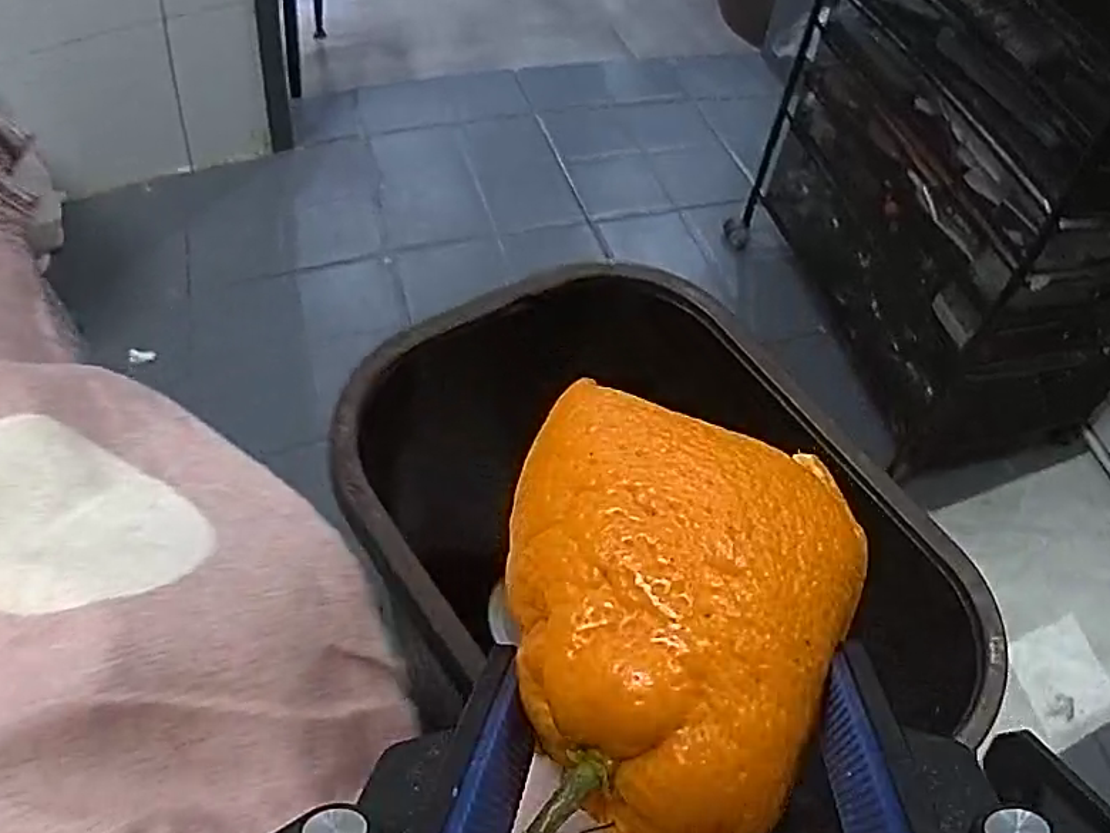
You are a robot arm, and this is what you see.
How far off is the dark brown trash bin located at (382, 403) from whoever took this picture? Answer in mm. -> I'd estimate 381 millimeters.
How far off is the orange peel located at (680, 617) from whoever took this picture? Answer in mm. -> I'd estimate 104 millimeters.
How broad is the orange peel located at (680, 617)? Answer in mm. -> 45 millimeters
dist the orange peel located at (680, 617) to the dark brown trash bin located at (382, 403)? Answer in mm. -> It's about 312 millimeters.
